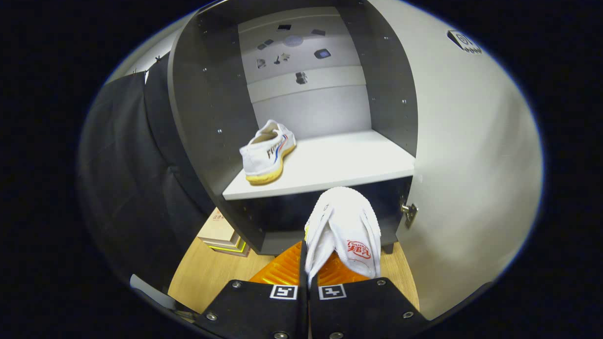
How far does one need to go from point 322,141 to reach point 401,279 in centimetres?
46.8

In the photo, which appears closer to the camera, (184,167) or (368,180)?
(368,180)

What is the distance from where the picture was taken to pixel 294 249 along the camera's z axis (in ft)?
0.39

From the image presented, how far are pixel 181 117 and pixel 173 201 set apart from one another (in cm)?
86.2

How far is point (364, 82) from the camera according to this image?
14.48 inches

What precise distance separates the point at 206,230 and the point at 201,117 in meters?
0.41

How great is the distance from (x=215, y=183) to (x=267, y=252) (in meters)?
0.21

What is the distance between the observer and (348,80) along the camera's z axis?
1.220ft

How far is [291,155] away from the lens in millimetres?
352

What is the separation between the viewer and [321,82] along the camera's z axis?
0.39 meters

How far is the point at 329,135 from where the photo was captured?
44.9cm

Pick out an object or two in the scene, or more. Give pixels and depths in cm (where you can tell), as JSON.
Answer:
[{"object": "shelf", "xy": [341, 165], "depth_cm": 26.0}, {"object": "cabinet door", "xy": [468, 165]}, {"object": "white shoe", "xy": [348, 224]}, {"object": "shoe cabinet", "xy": [203, 116], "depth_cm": 22.8}]

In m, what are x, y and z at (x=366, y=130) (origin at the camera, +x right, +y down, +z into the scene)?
(0.187, -0.131, 0.428)

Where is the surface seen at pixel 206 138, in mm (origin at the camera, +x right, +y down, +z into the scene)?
(-160, -62, 236)

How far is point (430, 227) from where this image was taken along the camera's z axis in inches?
6.17

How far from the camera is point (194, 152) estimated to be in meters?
0.20

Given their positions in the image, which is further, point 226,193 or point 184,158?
point 184,158
